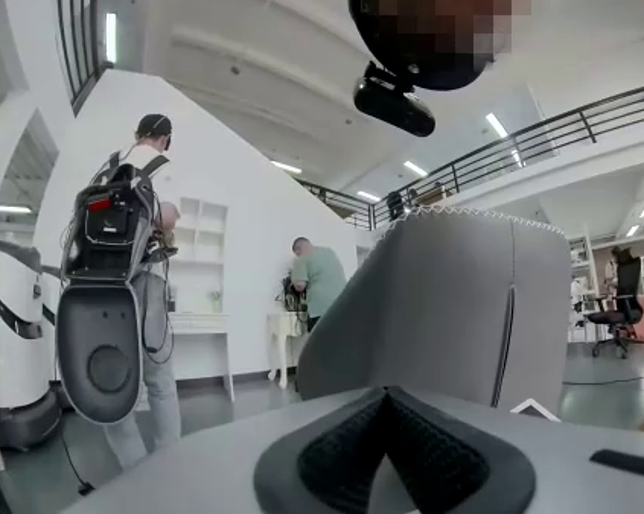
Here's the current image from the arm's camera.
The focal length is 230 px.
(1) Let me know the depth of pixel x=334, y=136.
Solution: ~6.05 m
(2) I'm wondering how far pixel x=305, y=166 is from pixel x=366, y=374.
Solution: ~7.87 m
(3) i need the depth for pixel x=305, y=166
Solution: ~7.42 m
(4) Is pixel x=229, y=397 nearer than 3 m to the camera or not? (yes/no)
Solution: yes
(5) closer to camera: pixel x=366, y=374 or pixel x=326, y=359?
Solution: pixel x=366, y=374
